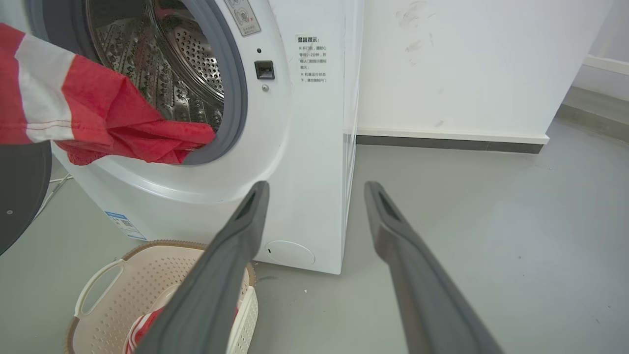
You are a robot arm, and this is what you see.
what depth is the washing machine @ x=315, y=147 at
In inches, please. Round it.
The washing machine @ x=315, y=147 sits about 13 inches away.
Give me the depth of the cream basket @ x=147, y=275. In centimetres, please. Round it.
It's roughly 53 centimetres from the lens.
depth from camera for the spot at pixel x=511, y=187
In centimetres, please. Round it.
The spot at pixel x=511, y=187 sits about 76 centimetres away.
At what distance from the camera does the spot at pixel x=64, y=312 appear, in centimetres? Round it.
55 centimetres.
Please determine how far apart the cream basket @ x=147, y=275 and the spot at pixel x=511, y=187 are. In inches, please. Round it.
42 inches
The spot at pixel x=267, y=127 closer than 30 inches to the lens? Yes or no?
Yes
